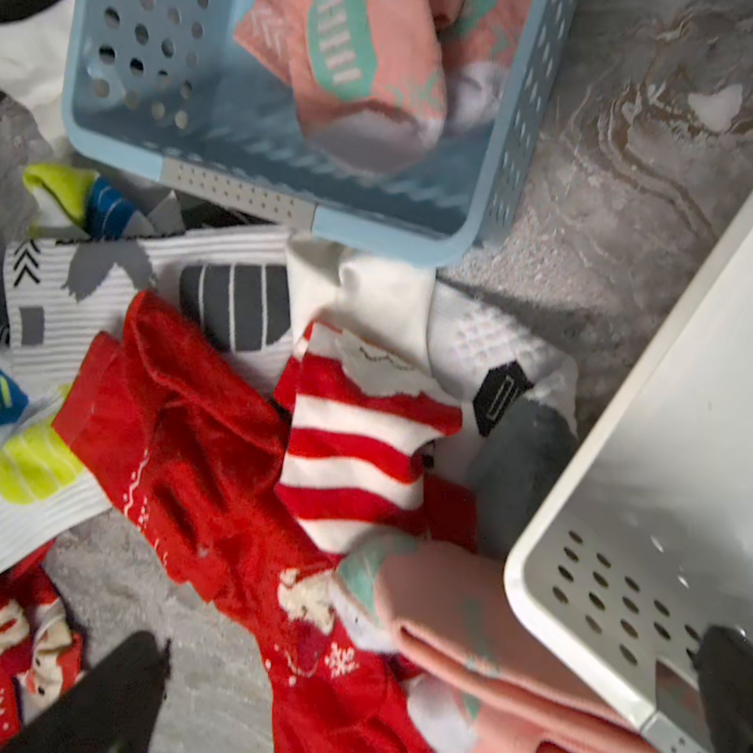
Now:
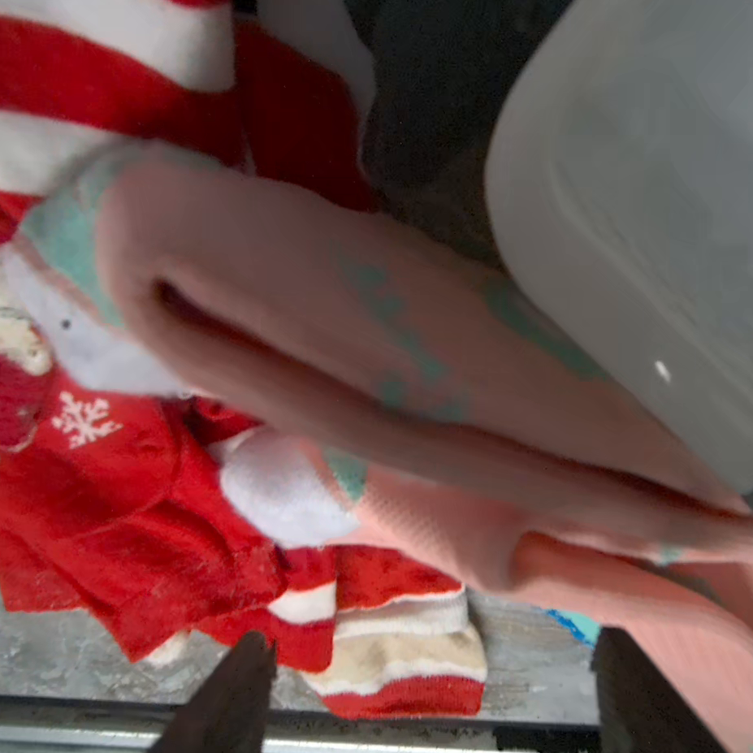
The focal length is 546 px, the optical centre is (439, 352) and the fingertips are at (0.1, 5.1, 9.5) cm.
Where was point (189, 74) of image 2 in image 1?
[405, 504]
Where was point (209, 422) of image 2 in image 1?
[401, 667]
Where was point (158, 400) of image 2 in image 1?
[380, 653]
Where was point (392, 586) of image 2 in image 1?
out of view
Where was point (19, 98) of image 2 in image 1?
[341, 515]
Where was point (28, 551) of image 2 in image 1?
[298, 745]
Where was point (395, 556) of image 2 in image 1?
out of view
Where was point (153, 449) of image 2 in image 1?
[374, 681]
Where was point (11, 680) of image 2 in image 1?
out of view
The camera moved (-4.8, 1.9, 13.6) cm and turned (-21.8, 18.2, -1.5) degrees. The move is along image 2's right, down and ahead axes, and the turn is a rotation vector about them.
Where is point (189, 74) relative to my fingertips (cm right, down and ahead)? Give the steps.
In image 1: (405, 504)
Lens distortion: small, but non-square pixels can throw off triangulation
Estimated depth ≈ 10.7 cm
Right of the camera ≈ -4.9 cm
Down from the camera ≈ -5.1 cm
From the fingertips = (right, down, depth) - fingertips = (-4.9, -5.1, 10.7) - (0.1, 5.1, 9.5) = (-5.0, -10.2, 1.2) cm
Is that point where the fingertips would close? no
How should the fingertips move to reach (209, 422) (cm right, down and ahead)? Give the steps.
In image 1: (401, 667)
Lens distortion: small, but non-square pixels can throw off triangulation
Estimated depth ≈ 15.7 cm
Right of the camera = (x - centre x) * depth / focal length = (209 - 439) * 15.7 / 546 = -6.6 cm
Down from the camera = (y - centre y) * depth / focal length = (422 - 352) * 15.7 / 546 = 2.0 cm
From the fingertips = (right, down, depth) - fingertips = (-6.6, 2.0, 15.7) - (0.1, 5.1, 9.5) = (-6.7, -3.1, 6.2) cm
Is that point where the fingertips would close? no
